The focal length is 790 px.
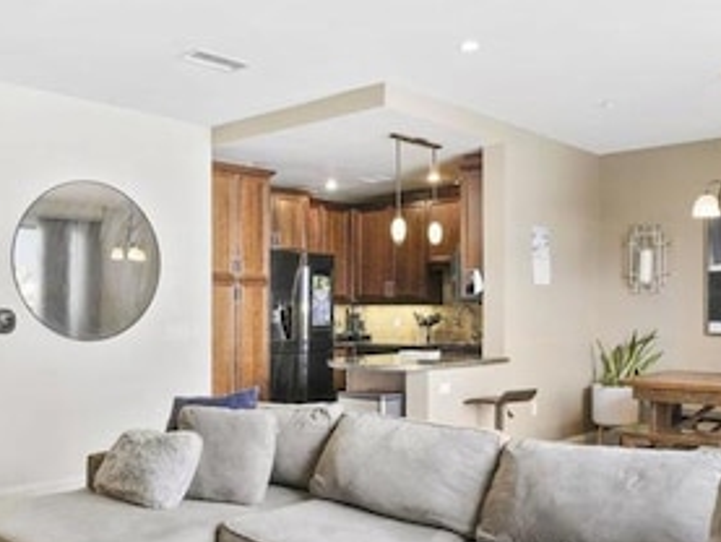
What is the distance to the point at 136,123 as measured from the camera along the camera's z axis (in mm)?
5819

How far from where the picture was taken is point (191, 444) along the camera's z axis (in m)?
3.41

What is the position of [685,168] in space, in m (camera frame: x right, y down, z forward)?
(2.89, -0.90, 7.24)

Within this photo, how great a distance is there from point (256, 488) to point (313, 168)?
4435 mm

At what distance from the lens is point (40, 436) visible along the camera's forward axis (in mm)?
5142

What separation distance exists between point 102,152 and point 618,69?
349 centimetres

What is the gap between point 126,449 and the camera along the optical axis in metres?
3.42

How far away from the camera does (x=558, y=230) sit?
710 cm

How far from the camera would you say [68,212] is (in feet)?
17.7

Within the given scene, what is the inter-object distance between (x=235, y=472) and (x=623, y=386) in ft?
15.5

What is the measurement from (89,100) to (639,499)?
176 inches

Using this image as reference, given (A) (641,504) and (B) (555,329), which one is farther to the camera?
(B) (555,329)

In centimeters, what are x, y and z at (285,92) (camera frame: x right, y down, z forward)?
(-52, -118, 534)

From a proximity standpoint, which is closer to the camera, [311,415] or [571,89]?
[311,415]

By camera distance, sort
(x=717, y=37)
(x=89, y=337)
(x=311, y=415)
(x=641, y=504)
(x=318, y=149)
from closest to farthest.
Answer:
(x=641, y=504) < (x=311, y=415) < (x=717, y=37) < (x=89, y=337) < (x=318, y=149)

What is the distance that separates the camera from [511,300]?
637 centimetres

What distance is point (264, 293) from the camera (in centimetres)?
721

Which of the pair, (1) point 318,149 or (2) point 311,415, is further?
(1) point 318,149

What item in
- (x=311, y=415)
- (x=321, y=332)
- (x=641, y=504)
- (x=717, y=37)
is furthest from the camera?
(x=321, y=332)

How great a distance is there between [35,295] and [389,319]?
4886 mm

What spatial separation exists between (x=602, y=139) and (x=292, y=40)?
3.70m

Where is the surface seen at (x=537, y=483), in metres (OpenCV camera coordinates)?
(0.62, 0.76, 2.78)

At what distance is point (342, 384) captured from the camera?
7.98 m
